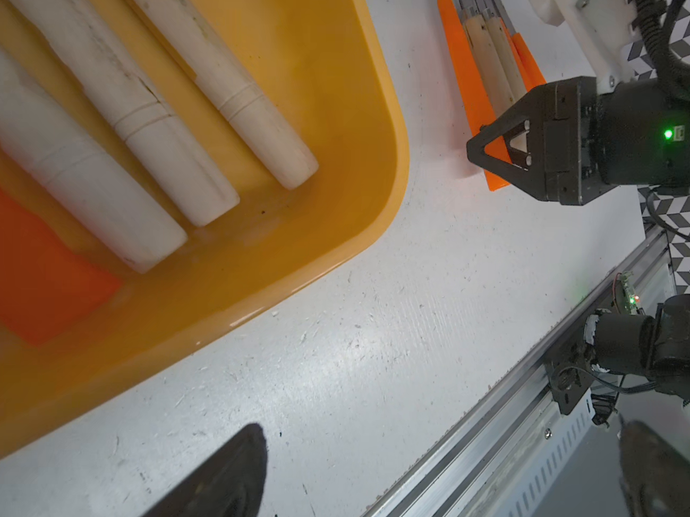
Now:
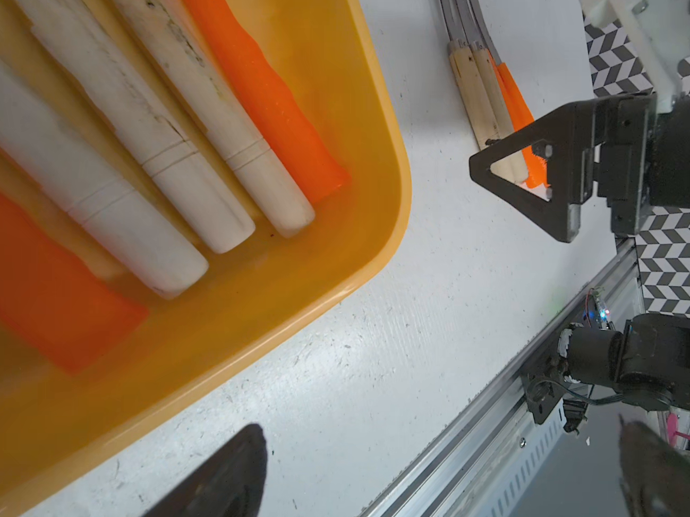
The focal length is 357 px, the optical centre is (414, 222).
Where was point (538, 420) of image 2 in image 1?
[565, 410]
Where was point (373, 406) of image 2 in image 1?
[386, 390]
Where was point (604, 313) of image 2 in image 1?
[633, 299]
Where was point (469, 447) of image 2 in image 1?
[492, 439]
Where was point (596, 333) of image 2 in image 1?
[625, 318]
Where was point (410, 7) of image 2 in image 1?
out of view
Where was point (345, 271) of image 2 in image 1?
[344, 233]
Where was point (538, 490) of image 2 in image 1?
[569, 487]
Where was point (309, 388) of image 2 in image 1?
[317, 368]
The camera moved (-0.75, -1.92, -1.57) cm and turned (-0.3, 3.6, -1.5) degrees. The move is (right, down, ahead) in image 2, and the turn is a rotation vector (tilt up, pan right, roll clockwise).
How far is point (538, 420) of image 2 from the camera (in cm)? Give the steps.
Same point in image 1: (565, 410)
Lens distortion: small, but non-square pixels can throw off triangulation
Depth by eye ≈ 40.1 cm
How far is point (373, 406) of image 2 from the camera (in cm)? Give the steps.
Same point in image 1: (386, 390)
Lens distortion: small, but non-square pixels can throw off triangulation
Depth by eye ≈ 26.8 cm
